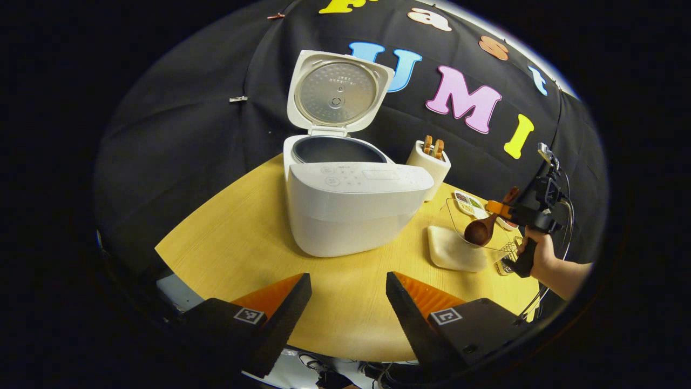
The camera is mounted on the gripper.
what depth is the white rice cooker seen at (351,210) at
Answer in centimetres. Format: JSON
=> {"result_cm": 20.2}
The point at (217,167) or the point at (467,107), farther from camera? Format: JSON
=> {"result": "point at (217,167)"}
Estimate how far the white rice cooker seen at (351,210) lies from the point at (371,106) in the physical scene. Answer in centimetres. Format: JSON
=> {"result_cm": 34.7}
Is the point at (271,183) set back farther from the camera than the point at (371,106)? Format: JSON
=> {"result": true}
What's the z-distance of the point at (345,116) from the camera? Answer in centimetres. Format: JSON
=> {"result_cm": 39.7}
